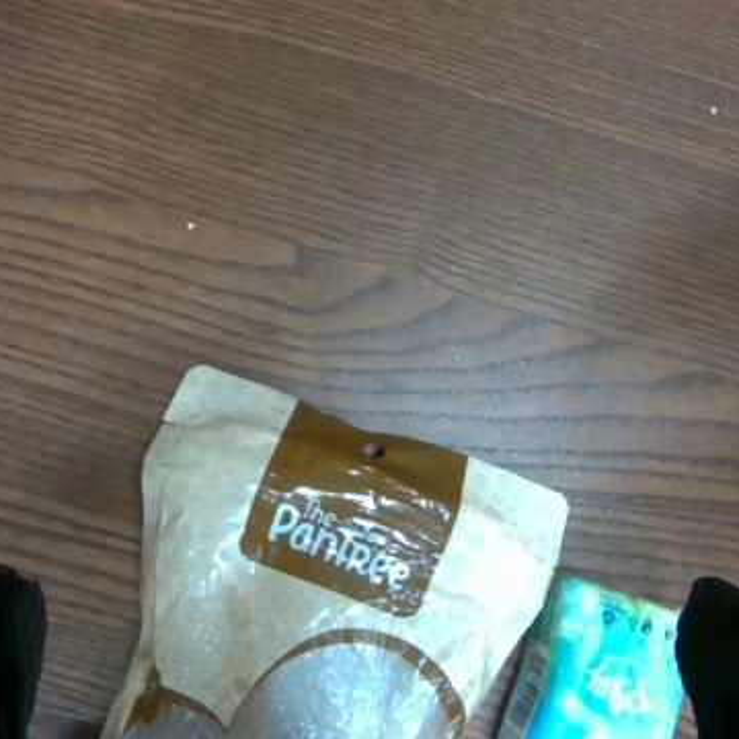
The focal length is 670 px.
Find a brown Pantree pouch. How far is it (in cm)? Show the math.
Location: (349, 551)
Edge pixels: (145, 549), (500, 667)
Size in pixels = √((500 − 145)² + (667 − 549)²) = 374 px
True size ≈ 13.3 cm
Depth = focal length × true size / size in pixels = 670 × 13.3 / 374 = 23.8 cm
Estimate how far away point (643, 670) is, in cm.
23.2
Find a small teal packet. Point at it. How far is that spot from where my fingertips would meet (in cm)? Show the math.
Where the fingertips would meet: pixel (349, 607), depth ≈ 9.5 cm
Small teal packet: pixel (596, 690), depth ≈ 22.9 cm
Ahead = object depth − fingertip depth = 22.9 − 9.5 = 13.4 cm
Right of the fingertips ≈ 8.4 cm
Down from the fingertips ≈ 7.7 cm
Distance = √(ahead² + right² + down²) = √(13.4² + 8.4² + 7.7²) = 17.6 cm
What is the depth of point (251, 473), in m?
0.229
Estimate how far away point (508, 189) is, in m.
0.286
